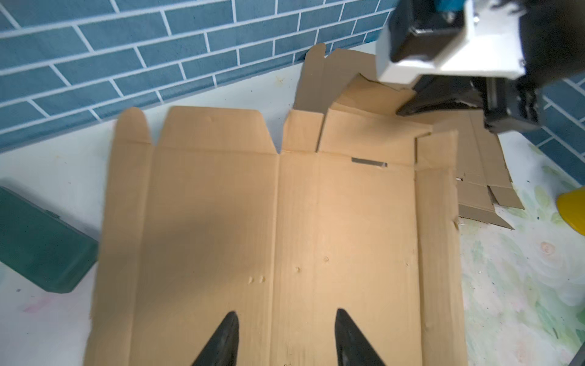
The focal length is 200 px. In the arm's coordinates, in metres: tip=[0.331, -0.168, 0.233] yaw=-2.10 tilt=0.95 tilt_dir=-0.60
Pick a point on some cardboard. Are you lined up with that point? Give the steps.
Cardboard: pixel (309, 230)
Going straight down, the gripper lands at: (269, 316)
Error right in the image ~ 0.046 m
Error up in the image ~ 0.085 m
Image right, in the arm's axes = (cos(yaw), sin(yaw)) = (cos(-2.10), sin(-2.10)) = (-0.505, -0.863)
Image up, in the arm's axes = (-sin(yaw), cos(yaw)) = (0.863, -0.505)
Move = error right * image right + error up * image up = 0.046 * (-0.505, -0.863) + 0.085 * (0.863, -0.505) = (0.050, -0.083) m
New position = tip + move = (0.331, -0.168) + (0.050, -0.083) = (0.381, -0.251) m
Distance to move = sqrt(0.050**2 + (-0.083)**2) = 0.097 m
Lined up (within 0.02 m)? 0.097 >= 0.02, so no
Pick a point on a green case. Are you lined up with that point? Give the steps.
Green case: pixel (45, 249)
Going straight down, the gripper lands at: (269, 316)
Error right in the image ~ -0.300 m
Error up in the image ~ 0.078 m
Image right, in the arm's axes = (cos(yaw), sin(yaw)) = (cos(-2.10), sin(-2.10)) = (-0.505, -0.863)
Image up, in the arm's axes = (-sin(yaw), cos(yaw)) = (0.863, -0.505)
Move = error right * image right + error up * image up = -0.300 * (-0.505, -0.863) + 0.078 * (0.863, -0.505) = (0.219, 0.220) m
New position = tip + move = (0.331, -0.168) + (0.219, 0.220) = (0.550, 0.052) m
Distance to move = sqrt(0.219**2 + 0.220**2) = 0.310 m
Lined up (within 0.02 m)? 0.310 >= 0.02, so no
